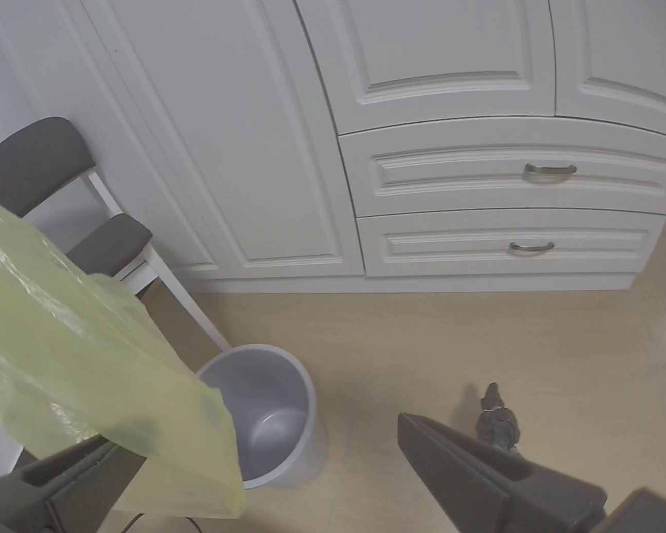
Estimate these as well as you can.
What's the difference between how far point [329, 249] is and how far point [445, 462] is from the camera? 605 millimetres
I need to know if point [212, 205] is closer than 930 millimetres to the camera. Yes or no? yes
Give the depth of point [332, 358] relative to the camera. 638 millimetres
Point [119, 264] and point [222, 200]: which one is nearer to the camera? point [119, 264]
